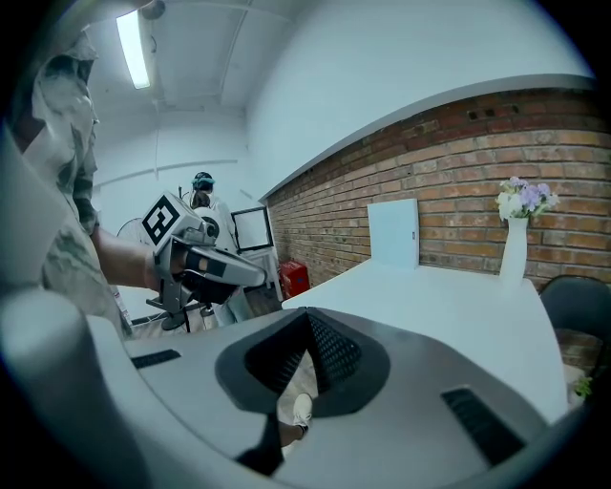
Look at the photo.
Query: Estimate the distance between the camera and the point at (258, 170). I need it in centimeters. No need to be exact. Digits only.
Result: 190
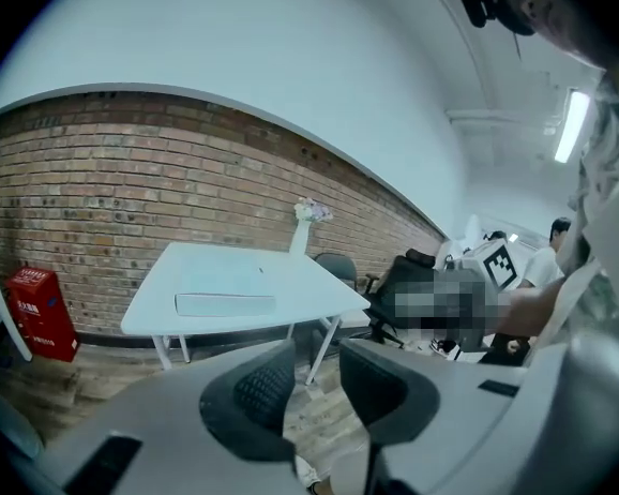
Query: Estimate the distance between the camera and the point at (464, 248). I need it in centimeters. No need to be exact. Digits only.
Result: 275
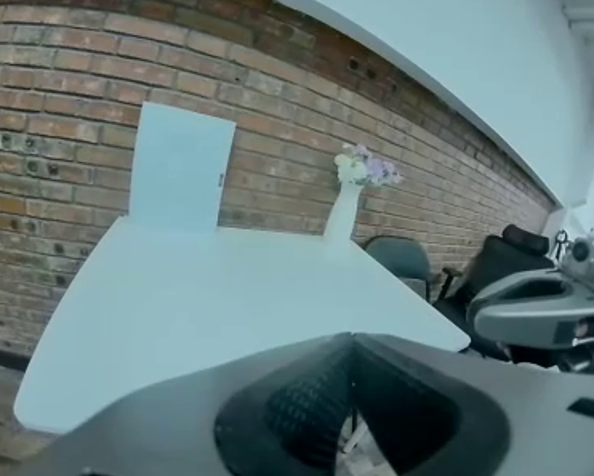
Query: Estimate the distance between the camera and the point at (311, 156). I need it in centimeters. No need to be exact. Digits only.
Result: 80
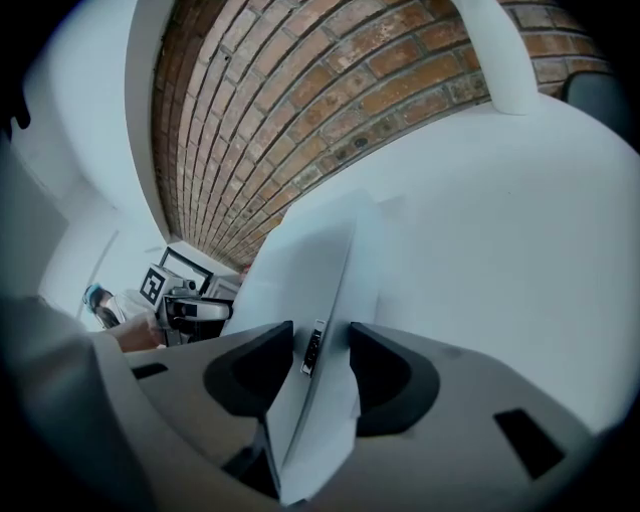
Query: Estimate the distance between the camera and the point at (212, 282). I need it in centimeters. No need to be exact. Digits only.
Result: 126
